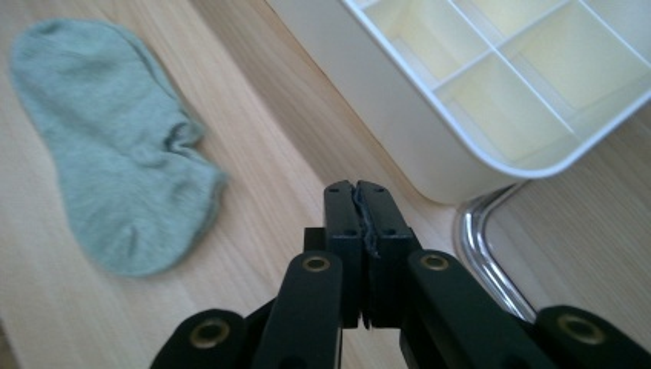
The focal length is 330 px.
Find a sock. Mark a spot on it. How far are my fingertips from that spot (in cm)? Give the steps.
Where the fingertips would meet: at (351, 210), depth ≈ 11.2 cm
Sock: at (142, 185), depth ≈ 18.9 cm
Ahead = object depth − fingertip depth = 18.9 − 11.2 = 7.7 cm
Right of the fingertips ≈ -11.3 cm
Down from the fingertips ≈ -0.8 cm
Total distance = √(ahead² + right² + down²) = √(7.7² + (-11.3)² + (-0.8)²) = 13.7 cm
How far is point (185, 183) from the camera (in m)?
0.190
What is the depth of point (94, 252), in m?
0.176
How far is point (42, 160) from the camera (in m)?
0.191
